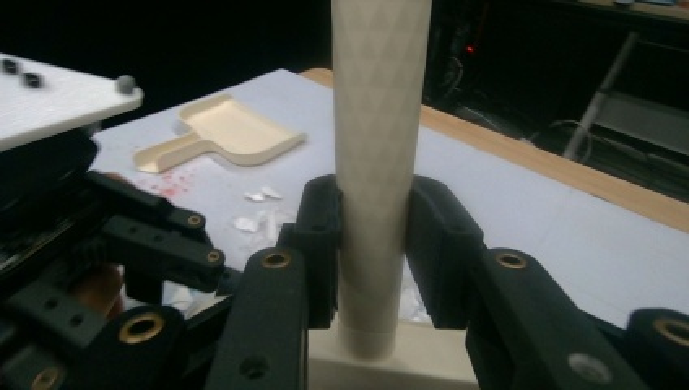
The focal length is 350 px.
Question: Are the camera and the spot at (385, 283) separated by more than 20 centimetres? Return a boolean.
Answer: false

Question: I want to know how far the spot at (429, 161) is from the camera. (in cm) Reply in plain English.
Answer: Measured from the camera, the spot at (429, 161) is 44.4 centimetres away.

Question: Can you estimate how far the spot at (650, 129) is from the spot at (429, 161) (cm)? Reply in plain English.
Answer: Measured point to point, the spot at (429, 161) and the spot at (650, 129) are 134.4 centimetres apart.

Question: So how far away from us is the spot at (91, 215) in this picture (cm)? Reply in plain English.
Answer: The depth of the spot at (91, 215) is 14.3 centimetres.

